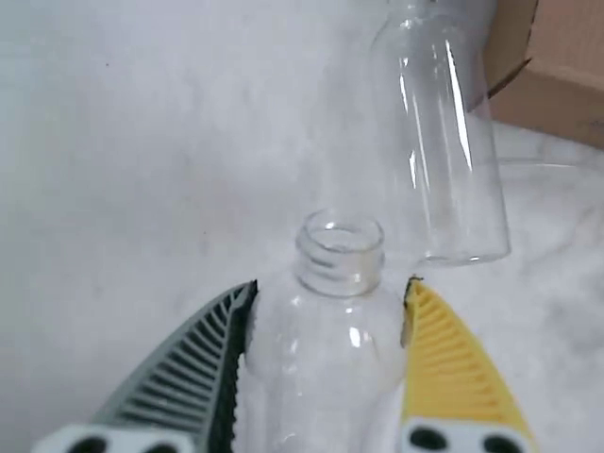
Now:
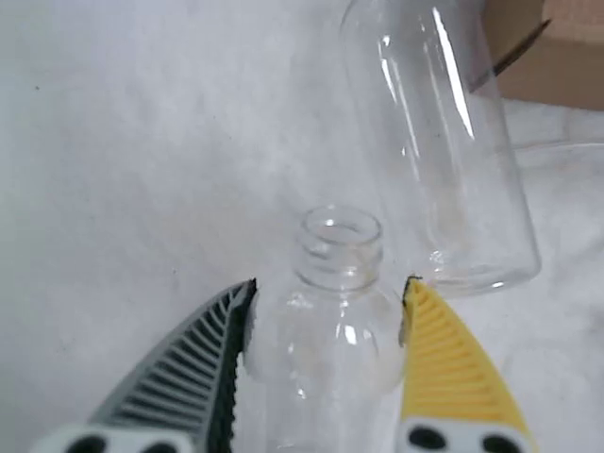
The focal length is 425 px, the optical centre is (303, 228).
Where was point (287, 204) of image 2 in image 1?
[308, 186]
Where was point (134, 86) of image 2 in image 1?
[192, 75]
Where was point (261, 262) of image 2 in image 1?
[281, 233]
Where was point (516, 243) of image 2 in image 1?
[494, 238]
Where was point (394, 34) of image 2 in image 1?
[411, 58]
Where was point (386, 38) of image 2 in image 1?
[405, 59]
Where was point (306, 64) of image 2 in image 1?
[337, 74]
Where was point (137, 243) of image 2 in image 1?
[178, 205]
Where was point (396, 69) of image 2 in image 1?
[411, 85]
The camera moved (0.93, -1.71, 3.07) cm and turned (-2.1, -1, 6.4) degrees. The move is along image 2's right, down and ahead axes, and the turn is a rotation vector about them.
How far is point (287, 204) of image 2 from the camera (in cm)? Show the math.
Match in image 1: (308, 186)
Lens distortion: small
Corrected for the turn = (308, 186) rotated by (2.1, 1, -6.4) degrees = (310, 170)
Shift in y = 170 - 204 = -34 px
Pixels from centre = 170 - 228 = -58 px
Depth = (focal length * move down - pixels from centre * move ahead) / shift = (425 * (-1.71) - (-58) * 3.07) / (-34) = (-726.75 - (-178.06)) / (-34) = -548.69 / (-34) = 16.1 cm
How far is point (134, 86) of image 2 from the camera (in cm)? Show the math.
Match in image 1: (192, 75)
Lens distortion: small
Corrected for the turn = (192, 75) rotated by (2.1, 1, -6.4) degrees = (181, 71)
Shift in x = 181 - 134 = 47 px
Pixels from centre = 181 - 303 = -122 px
Depth = (focal length * move right - pixels from centre * move ahead) / shift = (425 * 0.93 - (-122) * 3.07) / 47 = (395.25 - (-374.54)) / 47 = 769.79 / 47 = 16.4 cm
